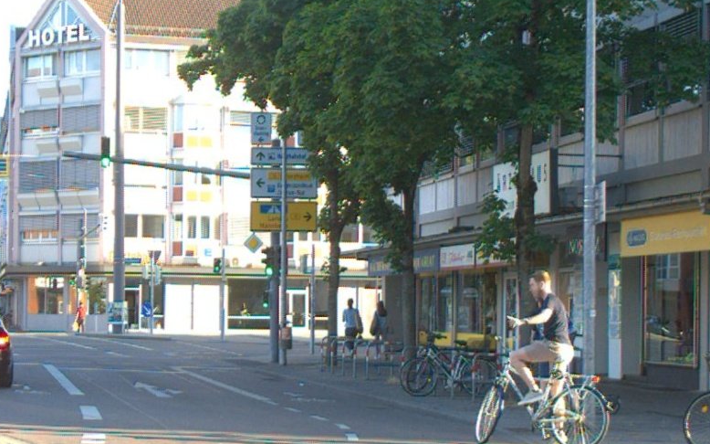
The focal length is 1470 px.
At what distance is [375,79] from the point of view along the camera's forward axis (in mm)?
21634

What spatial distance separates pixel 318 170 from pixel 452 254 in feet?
13.2

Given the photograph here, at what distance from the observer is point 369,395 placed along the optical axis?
2725cm

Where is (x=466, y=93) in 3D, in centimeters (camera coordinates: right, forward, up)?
(158, 2152, 175)

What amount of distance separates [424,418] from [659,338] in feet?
34.8

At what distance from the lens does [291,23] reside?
2883 centimetres

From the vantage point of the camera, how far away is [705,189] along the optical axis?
23909 millimetres

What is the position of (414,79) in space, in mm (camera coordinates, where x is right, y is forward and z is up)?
(860, 21862, 1982)

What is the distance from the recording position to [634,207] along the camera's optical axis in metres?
26.1

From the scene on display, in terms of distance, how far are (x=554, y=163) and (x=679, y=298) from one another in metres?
4.97

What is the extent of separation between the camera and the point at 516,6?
2201 cm

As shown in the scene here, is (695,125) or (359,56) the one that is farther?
(695,125)

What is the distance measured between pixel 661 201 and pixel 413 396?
546 centimetres

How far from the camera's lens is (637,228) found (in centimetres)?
2689

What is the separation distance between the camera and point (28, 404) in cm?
2217

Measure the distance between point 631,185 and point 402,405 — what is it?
8.52 metres

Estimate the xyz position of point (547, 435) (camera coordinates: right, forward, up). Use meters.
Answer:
(2.14, 16.67, -2.27)

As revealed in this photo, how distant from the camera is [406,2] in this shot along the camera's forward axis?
20.9m

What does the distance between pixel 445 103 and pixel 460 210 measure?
20.0 metres
